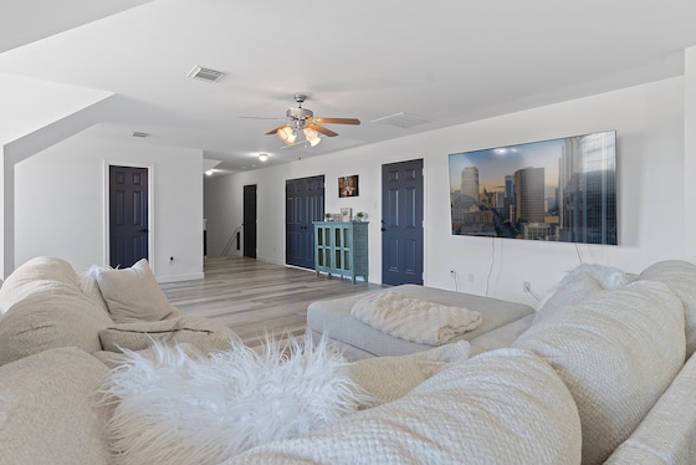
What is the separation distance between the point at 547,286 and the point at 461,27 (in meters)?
3.00

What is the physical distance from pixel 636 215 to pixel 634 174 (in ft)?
1.27

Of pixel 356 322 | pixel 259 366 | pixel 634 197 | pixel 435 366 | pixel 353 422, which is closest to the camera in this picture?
pixel 353 422

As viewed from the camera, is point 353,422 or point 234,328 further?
point 234,328

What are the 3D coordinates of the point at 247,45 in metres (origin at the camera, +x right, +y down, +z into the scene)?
(-0.70, -1.31, 2.74)

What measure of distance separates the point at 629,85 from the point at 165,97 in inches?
174

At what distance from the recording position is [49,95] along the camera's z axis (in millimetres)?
3484

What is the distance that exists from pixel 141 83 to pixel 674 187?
15.9 feet

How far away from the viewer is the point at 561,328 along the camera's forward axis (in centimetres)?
80

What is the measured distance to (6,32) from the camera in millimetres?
1762

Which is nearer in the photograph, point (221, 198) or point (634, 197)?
point (634, 197)

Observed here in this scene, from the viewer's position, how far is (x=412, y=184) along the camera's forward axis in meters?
5.82

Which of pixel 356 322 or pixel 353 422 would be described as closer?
pixel 353 422

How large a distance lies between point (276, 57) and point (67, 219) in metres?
4.74

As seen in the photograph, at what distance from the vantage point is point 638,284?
1203 mm

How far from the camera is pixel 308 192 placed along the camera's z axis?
7920 millimetres

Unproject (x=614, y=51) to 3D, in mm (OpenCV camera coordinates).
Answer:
(1969, -1335, 2865)

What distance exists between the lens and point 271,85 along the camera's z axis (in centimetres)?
353

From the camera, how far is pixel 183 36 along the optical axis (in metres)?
2.60

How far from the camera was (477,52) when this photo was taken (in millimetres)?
2889

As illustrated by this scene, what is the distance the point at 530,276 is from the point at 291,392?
4378 mm

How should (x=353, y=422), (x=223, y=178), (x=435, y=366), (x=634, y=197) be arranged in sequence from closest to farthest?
(x=353, y=422) → (x=435, y=366) → (x=634, y=197) → (x=223, y=178)

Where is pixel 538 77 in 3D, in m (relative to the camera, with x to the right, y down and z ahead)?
(1.67, -1.35, 3.39)
